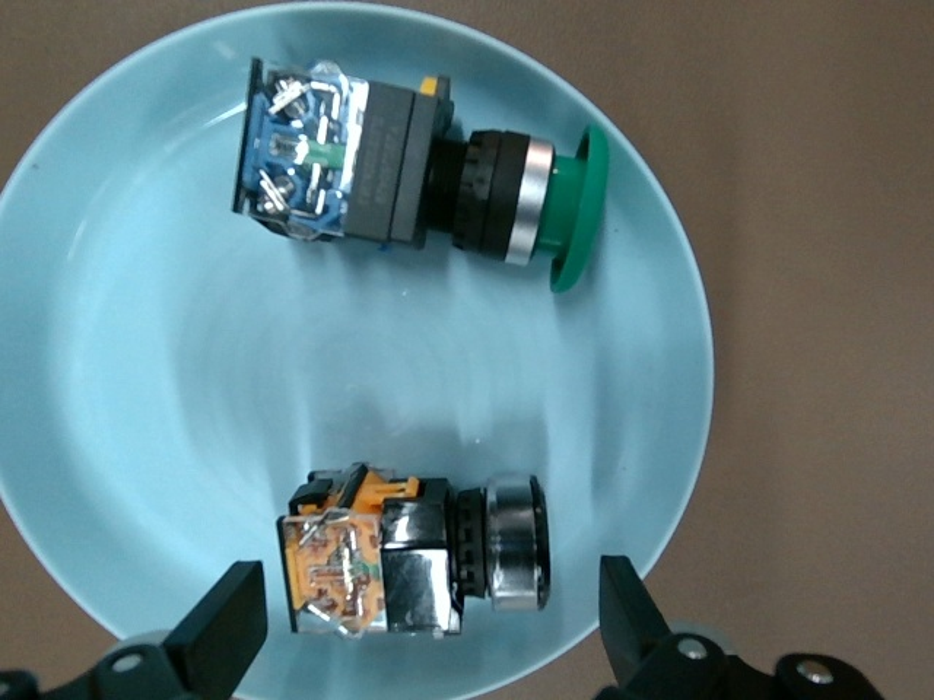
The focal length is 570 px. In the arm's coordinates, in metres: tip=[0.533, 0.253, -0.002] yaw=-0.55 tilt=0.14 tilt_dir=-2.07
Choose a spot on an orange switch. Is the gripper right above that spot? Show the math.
Orange switch: pixel (394, 563)
Going straight down, the gripper lands at: (436, 570)
Offset right in the image ~ -0.009 m
Offset up in the image ~ 0.017 m
Image right, in the arm's axes = (cos(yaw), sin(yaw)) = (cos(-0.55), sin(-0.55)) = (0.853, -0.523)
Image up, in the arm's axes = (-sin(yaw), cos(yaw)) = (0.523, 0.853)
Move = offset right * image right + offset up * image up = -0.009 * (0.853, -0.523) + 0.017 * (0.523, 0.853) = (0.001, 0.019) m
Target = tip + move = (0.533, 0.253) + (0.001, 0.019) = (0.534, 0.272) m
Length of the move = sqrt(0.001**2 + 0.019**2) = 0.019 m
Lined up (within 0.02 m)? 0.019 < 0.02, so yes
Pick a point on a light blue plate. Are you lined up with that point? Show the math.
Light blue plate: pixel (130, 379)
Going straight down, the gripper lands at: (436, 570)
Offset right in the image ~ -0.084 m
Offset up in the image ~ 0.057 m
Image right, in the arm's axes = (cos(yaw), sin(yaw)) = (cos(-0.55), sin(-0.55)) = (0.853, -0.523)
Image up, in the arm's axes = (-sin(yaw), cos(yaw)) = (0.523, 0.853)
Move = offset right * image right + offset up * image up = -0.084 * (0.853, -0.523) + 0.057 * (0.523, 0.853) = (-0.042, 0.093) m
Target = tip + move = (0.533, 0.253) + (-0.042, 0.093) = (0.491, 0.346) m
Length of the move = sqrt((-0.042)**2 + 0.093**2) = 0.102 m
Lined up (within 0.02 m)? 0.102 >= 0.02, so no
